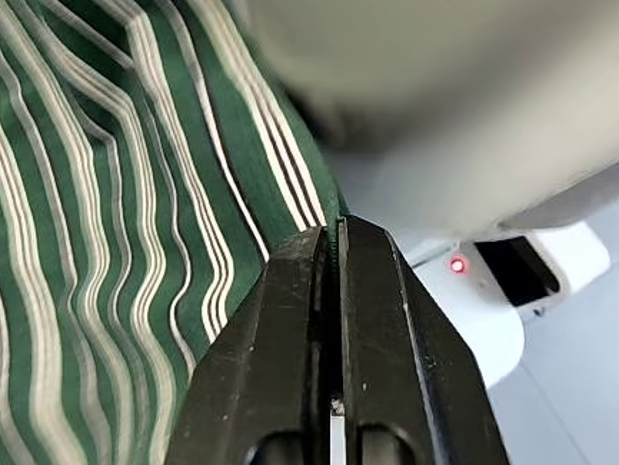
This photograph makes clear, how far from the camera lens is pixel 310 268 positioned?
7.4 cm

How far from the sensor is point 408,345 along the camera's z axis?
0.195 ft

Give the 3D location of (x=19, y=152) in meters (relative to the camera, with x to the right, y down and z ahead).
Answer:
(-0.142, -0.039, 0.211)

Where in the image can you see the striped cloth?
[20, 251]

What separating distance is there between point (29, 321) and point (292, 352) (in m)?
0.176

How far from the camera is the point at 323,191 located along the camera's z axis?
0.413 ft

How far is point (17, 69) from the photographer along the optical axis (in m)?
0.227

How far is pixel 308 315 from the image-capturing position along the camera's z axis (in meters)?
0.065

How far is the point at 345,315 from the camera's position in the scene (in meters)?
0.064

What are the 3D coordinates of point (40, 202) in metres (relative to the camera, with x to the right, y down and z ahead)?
(-0.127, -0.014, 0.203)

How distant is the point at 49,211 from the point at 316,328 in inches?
7.29

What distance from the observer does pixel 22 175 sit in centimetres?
20.8

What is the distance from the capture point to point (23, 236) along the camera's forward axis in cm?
20.0
